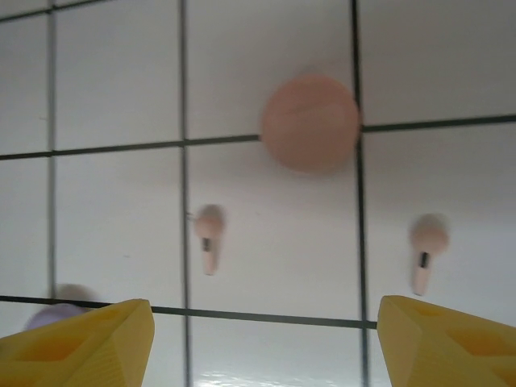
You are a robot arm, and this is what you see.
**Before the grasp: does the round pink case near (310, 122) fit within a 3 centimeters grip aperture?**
nope

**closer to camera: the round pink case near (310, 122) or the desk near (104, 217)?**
The nearer one is the round pink case.

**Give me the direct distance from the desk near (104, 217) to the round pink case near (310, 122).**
It comes to 14.1 centimeters.

